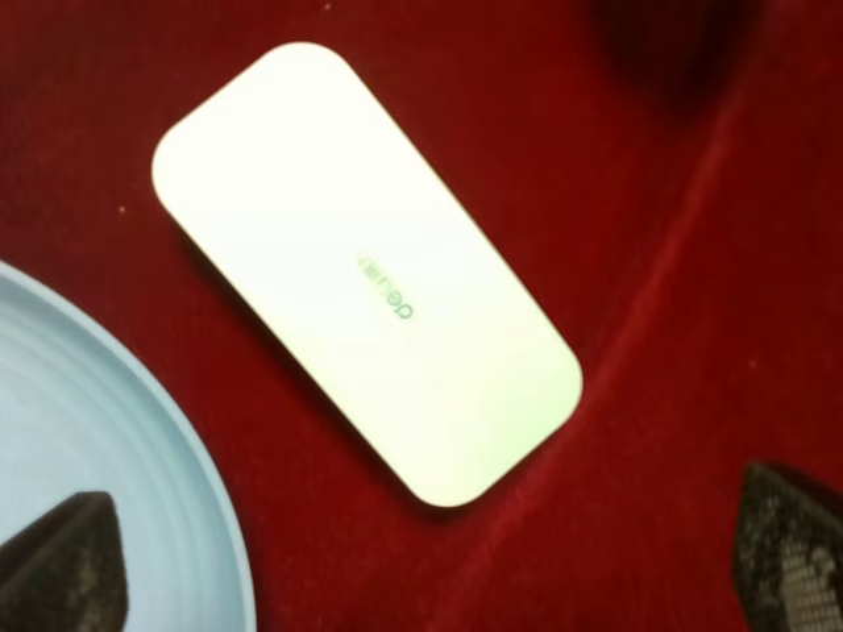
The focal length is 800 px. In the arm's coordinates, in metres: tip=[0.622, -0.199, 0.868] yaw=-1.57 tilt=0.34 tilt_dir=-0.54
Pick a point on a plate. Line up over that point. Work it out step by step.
Plate: pixel (88, 421)
Where the gripper would land: (359, 396)
Offset right in the picture ≈ -0.070 m
Offset up in the picture ≈ -0.010 m
Picture right, in the arm's axes = (cos(yaw), sin(yaw)) = (cos(-1.57), sin(-1.57)) = (0.001, -1.000)
Picture up, in the arm's axes = (-sin(yaw), cos(yaw)) = (1.000, 0.001)
Move = offset right · picture right + offset up · picture up = -0.070 · (0.001, -1.000) + (-0.010) · (1.000, 0.001) = (-0.010, 0.070) m
New position = tip + move = (0.622, -0.199) + (-0.010, 0.070) = (0.612, -0.129) m
Length of the move = √((-0.010)² + 0.070²) = 0.071 m
Lined up before moving (within 0.02 m)? 0.071 ≥ 0.02, so no
